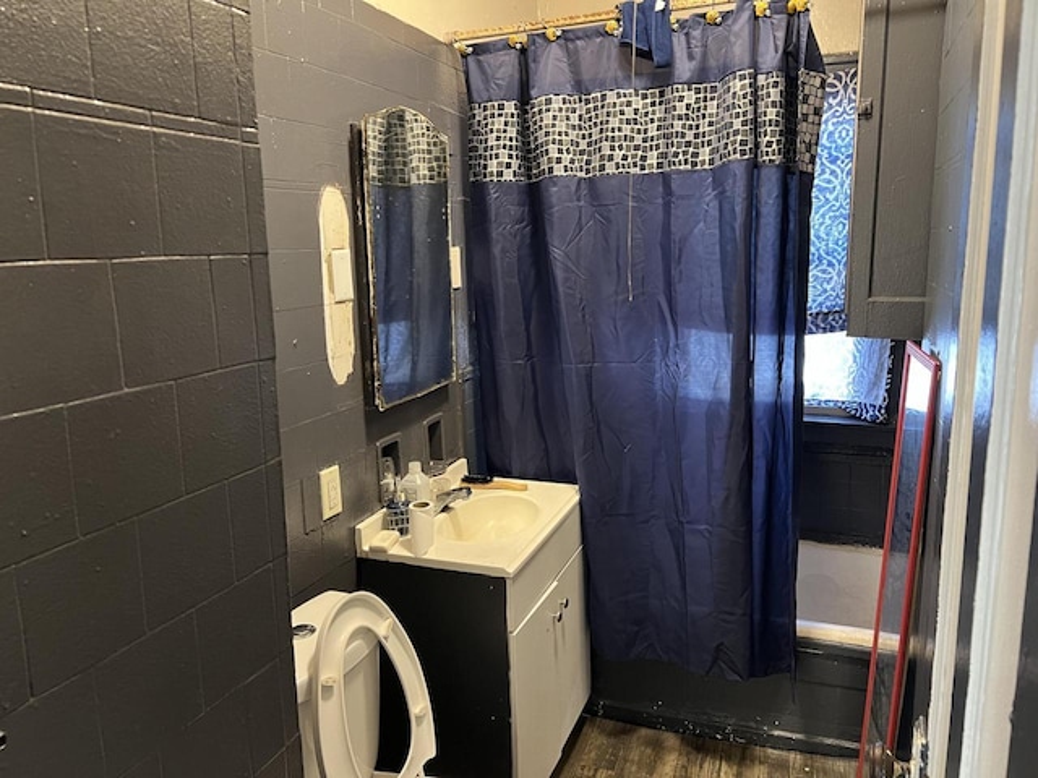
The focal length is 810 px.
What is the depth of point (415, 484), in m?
2.301
